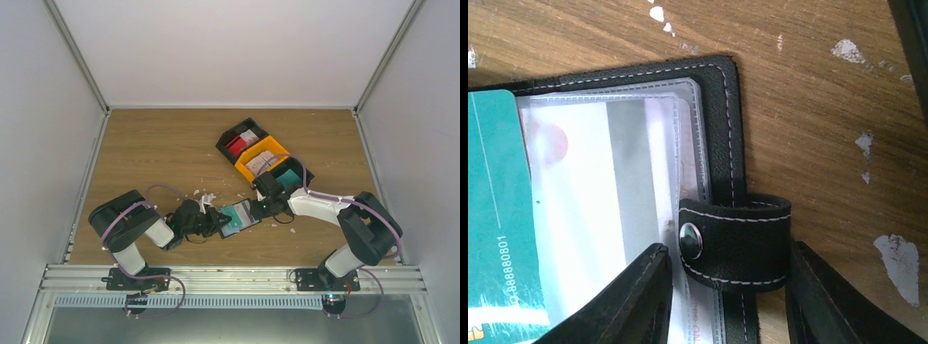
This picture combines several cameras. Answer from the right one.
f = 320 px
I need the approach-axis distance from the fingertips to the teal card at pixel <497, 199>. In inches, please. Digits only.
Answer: 0.6
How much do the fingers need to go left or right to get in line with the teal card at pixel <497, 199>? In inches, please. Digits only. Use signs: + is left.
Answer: 3.0
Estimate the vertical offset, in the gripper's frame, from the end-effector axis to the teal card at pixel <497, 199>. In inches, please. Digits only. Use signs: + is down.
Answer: -0.5
